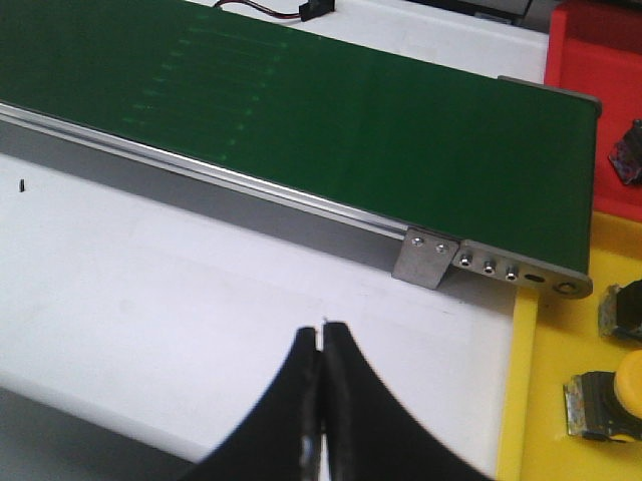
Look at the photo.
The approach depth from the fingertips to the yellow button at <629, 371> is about 12 cm.
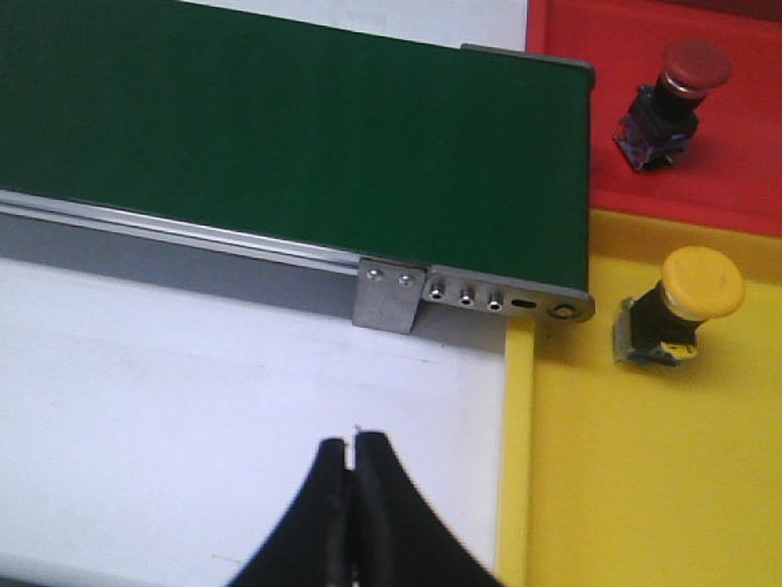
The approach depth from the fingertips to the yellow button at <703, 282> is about 20 cm.
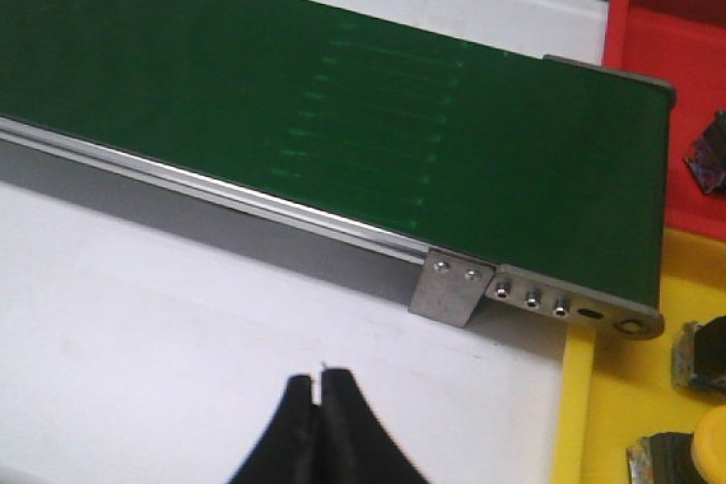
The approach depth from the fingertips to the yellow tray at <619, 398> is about 20 cm.
